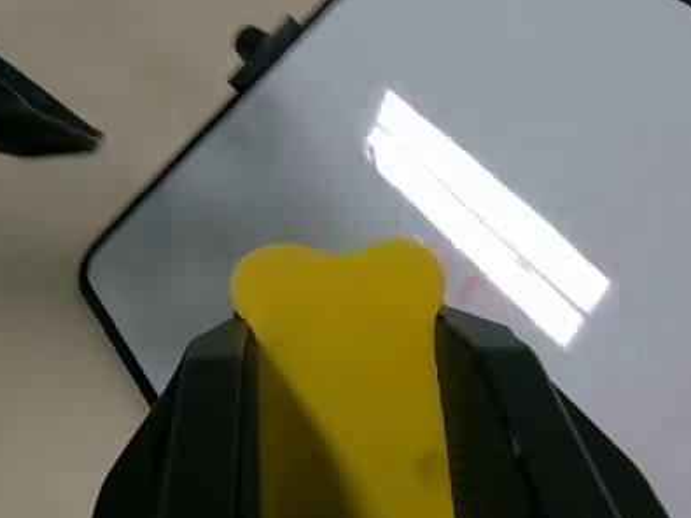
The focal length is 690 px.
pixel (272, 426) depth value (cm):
9.3
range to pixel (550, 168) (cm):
20.5
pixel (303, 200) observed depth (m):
0.235
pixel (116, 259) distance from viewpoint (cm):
24.1
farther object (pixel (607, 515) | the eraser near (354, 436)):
eraser near (354, 436)
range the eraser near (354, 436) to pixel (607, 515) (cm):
3.7
